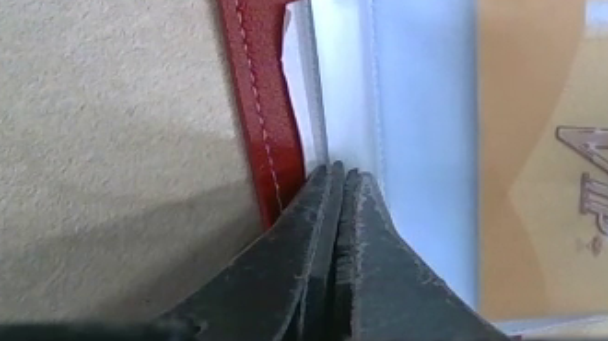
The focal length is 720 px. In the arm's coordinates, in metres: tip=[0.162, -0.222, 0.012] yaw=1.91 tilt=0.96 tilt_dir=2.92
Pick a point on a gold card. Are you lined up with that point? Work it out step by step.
Gold card: at (605, 56)
Going straight down, the gripper lands at: (326, 180)
Offset right in the image ≈ 0.039 m
Offset up in the image ≈ 0.027 m
Image right, in the arm's axes = (cos(yaw), sin(yaw)) = (cos(1.91), sin(1.91)) = (-0.333, 0.943)
Image up, in the arm's axes = (-sin(yaw), cos(yaw)) = (-0.943, -0.333)
Move = offset right × image right + offset up × image up = 0.039 × (-0.333, 0.943) + 0.027 × (-0.943, -0.333) = (-0.038, 0.028) m
Goal = tip + move = (0.162, -0.222) + (-0.038, 0.028) = (0.124, -0.194) m
Length of the move = √((-0.038)² + 0.028²) = 0.047 m
Lined up (within 0.02 m)? 0.047 ≥ 0.02, so no
